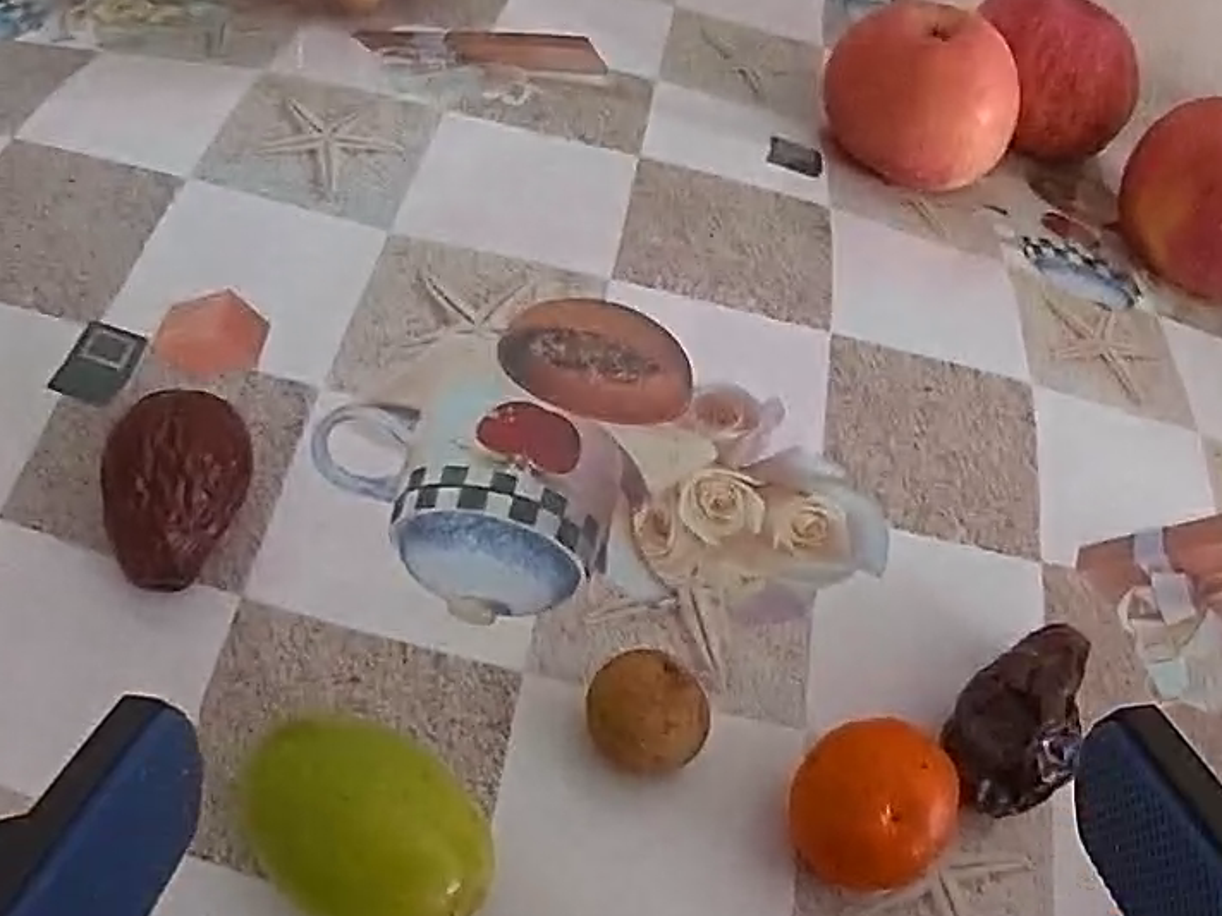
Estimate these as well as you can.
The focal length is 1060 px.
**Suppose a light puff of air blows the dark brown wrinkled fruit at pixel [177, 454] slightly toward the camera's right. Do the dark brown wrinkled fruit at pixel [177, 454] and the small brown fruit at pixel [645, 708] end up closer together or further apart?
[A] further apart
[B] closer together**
B

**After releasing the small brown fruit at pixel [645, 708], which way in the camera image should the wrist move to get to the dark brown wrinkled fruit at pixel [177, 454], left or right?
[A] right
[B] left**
B

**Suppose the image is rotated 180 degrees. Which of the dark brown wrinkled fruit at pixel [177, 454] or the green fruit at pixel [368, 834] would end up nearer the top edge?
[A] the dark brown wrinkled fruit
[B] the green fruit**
B

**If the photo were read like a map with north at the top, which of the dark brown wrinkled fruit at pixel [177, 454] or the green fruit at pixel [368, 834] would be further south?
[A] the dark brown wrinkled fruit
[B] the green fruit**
B

